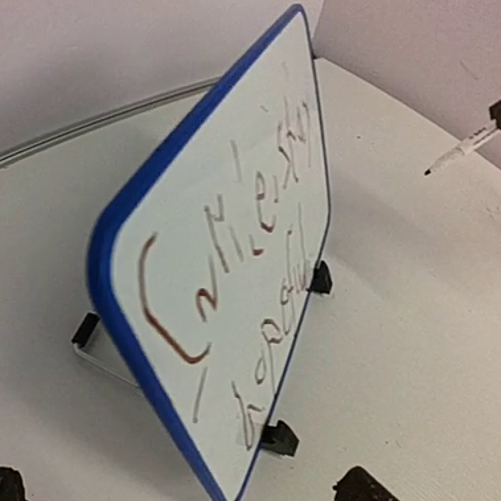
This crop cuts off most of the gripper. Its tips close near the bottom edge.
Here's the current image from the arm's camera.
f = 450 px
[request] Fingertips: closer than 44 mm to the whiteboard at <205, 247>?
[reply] No
